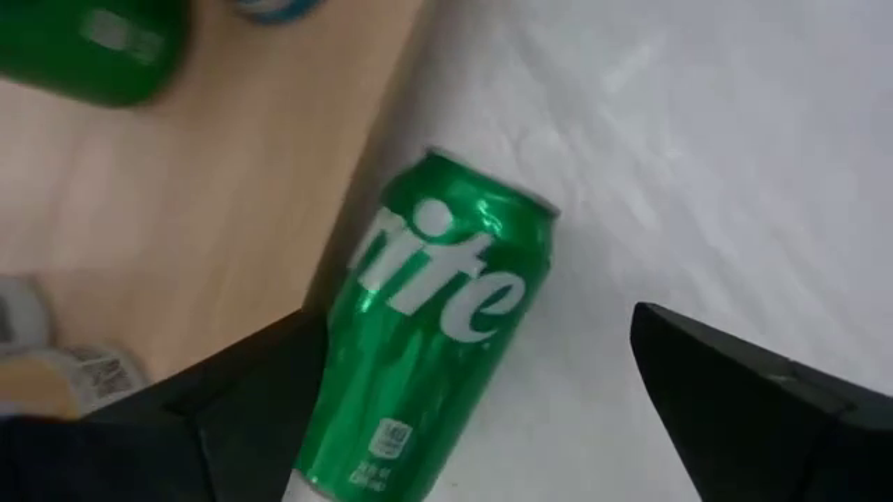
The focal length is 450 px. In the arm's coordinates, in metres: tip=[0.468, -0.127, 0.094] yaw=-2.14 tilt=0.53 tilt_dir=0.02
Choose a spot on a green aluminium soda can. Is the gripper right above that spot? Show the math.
Green aluminium soda can: at (451, 257)
Spot straight below the gripper: (510, 318)
Gap right in the image ≈ -0.014 m
Gap up in the image ≈ 0.018 m
Image right, in the arm's axes = (cos(yaw), sin(yaw)) = (cos(-2.14), sin(-2.14)) = (-0.539, -0.842)
Image up, in the arm's axes = (-sin(yaw), cos(yaw)) = (0.842, -0.539)
Move = gap right × image right + gap up × image up = -0.014 × (-0.539, -0.842) + 0.018 × (0.842, -0.539) = (0.023, 0.002) m
Target = tip + move = (0.468, -0.127) + (0.023, 0.002) = (0.491, -0.125) m
Length of the move = √(0.023² + 0.002²) = 0.023 m
Lined up (within 0.02 m)? 0.023 ≥ 0.02, so no
